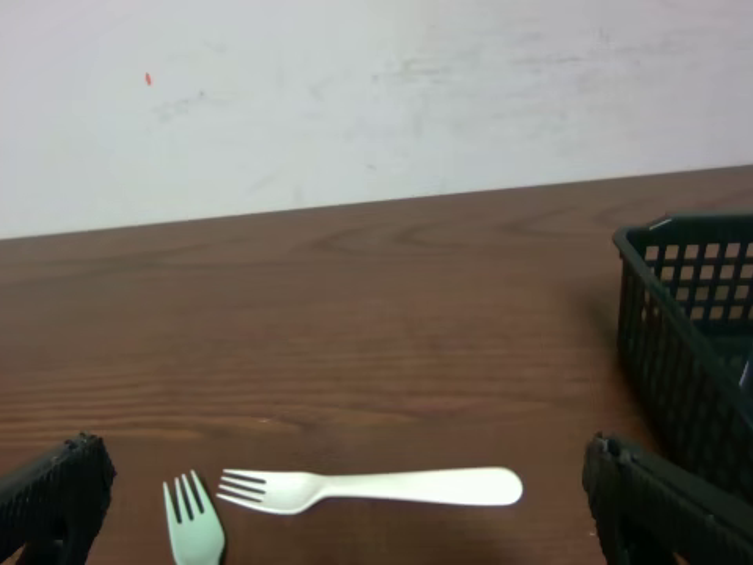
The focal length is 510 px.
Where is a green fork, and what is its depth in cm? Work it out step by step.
Position in the image: (195, 526)
Opposite edges: (166, 523), (217, 515)
Size in pixels = √((217 − 166)² + (523 − 515)²) = 52 px
Real size ≈ 2.8 cm
Distance = focal length × real size ÷ size in pixels = 510 × 2.8 ÷ 52 = 27.5 cm
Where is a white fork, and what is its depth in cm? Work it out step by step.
Position in the image: (371, 488)
Opposite edges: (218, 492), (523, 488)
Size in pixels = √((523 − 218)² + (492 − 488)²) = 305 px
Real size ≈ 16.6 cm
Distance = focal length × real size ÷ size in pixels = 510 × 16.6 ÷ 305 = 27.8 cm
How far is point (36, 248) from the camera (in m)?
0.593
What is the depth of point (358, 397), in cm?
34.0
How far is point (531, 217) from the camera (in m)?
0.534
